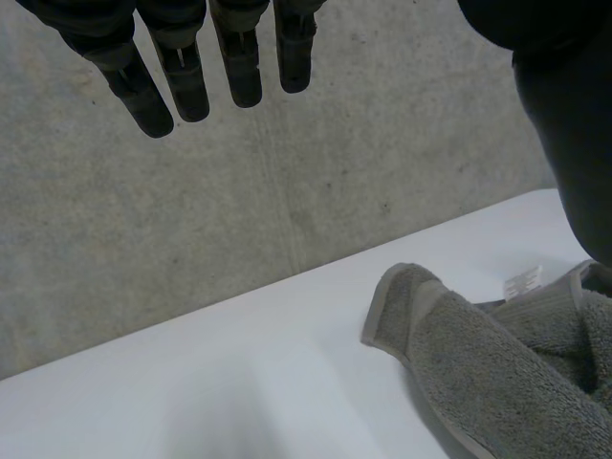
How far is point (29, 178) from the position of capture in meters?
0.549

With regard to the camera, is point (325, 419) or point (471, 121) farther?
point (471, 121)

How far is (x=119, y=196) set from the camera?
1.956ft

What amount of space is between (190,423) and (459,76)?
2.549ft

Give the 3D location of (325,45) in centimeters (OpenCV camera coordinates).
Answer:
(3.3, -32.9, 65.6)

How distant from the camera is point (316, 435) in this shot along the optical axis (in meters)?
0.353

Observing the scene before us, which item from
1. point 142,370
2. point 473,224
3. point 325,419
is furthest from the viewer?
point 473,224

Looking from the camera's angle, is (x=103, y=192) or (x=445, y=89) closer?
(x=103, y=192)

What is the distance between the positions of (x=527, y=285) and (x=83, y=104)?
2.090 feet

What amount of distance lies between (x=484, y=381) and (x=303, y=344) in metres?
0.256

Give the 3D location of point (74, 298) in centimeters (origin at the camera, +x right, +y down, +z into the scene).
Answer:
(-37.9, 10.8, 60.6)

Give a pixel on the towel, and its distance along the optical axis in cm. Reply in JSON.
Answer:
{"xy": [497, 363], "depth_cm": 29.6}

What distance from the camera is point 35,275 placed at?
58.0 cm

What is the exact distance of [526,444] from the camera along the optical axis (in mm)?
258

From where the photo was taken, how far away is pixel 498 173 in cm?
85.8

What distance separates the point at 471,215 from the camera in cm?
83.6

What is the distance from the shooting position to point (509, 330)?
1.127 feet

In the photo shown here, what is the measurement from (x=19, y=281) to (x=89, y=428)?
0.913ft
